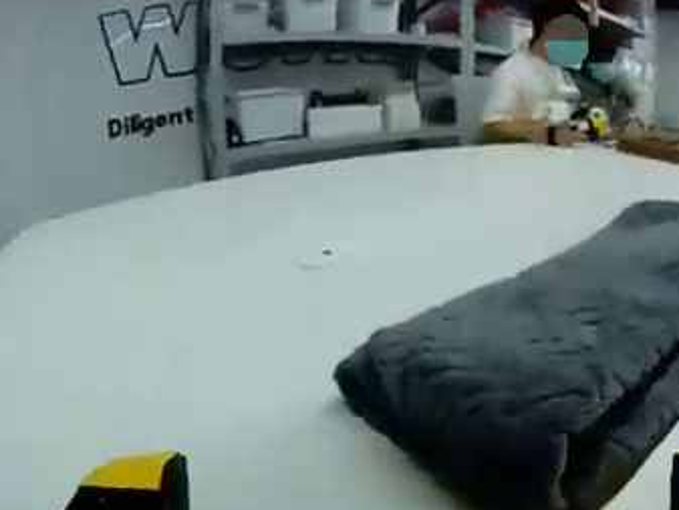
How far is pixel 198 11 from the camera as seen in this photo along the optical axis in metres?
2.12

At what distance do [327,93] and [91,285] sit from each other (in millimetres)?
2490

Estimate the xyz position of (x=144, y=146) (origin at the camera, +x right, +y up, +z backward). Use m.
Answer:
(-1.136, 0.611, -2.213)

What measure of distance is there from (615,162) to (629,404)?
998 mm

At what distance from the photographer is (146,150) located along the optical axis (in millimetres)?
2228

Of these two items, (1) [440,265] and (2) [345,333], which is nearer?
(2) [345,333]

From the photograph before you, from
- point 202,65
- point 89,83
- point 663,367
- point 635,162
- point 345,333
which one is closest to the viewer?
point 663,367

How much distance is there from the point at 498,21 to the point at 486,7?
0.51m

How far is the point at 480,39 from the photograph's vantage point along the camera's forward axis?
8.634ft

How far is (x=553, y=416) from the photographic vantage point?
0.12m

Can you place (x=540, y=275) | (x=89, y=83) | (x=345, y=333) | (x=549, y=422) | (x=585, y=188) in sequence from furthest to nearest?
(x=89, y=83) > (x=585, y=188) > (x=345, y=333) > (x=540, y=275) > (x=549, y=422)

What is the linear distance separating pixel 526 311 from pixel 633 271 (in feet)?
0.33

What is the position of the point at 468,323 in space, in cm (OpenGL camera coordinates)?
(6.1, -3.3, -19.6)

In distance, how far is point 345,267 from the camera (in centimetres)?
38.8

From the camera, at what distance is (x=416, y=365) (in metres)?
0.18

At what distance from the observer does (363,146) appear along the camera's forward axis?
8.999 feet

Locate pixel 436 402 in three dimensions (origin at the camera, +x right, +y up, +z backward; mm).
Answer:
(37, -59, -160)

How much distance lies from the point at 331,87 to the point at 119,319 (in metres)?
2.58

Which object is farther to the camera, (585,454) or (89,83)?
(89,83)

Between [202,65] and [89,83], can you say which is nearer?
[89,83]

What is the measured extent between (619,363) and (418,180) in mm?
609

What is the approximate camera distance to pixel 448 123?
111.58 inches

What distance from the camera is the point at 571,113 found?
4.410ft
